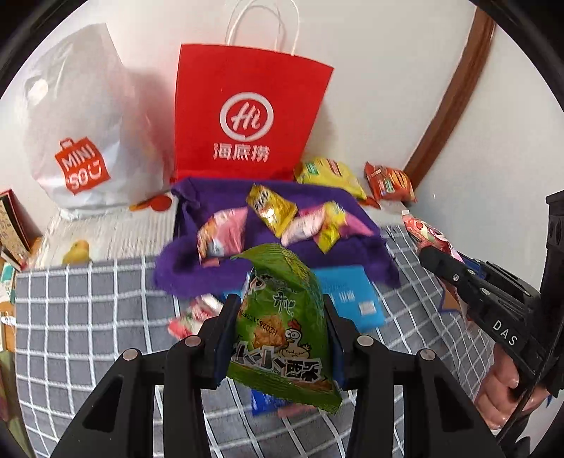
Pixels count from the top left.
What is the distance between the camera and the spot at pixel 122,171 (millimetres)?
~255 millimetres
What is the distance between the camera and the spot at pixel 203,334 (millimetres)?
~81 millimetres
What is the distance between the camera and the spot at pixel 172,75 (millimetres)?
~263 millimetres
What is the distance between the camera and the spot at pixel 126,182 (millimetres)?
~274 millimetres
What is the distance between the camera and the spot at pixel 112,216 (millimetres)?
~297 millimetres
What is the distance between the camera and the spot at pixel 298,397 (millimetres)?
~84 millimetres
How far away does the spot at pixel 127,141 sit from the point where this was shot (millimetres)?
~230 millimetres
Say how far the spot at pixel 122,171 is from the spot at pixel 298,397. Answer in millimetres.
~352 millimetres
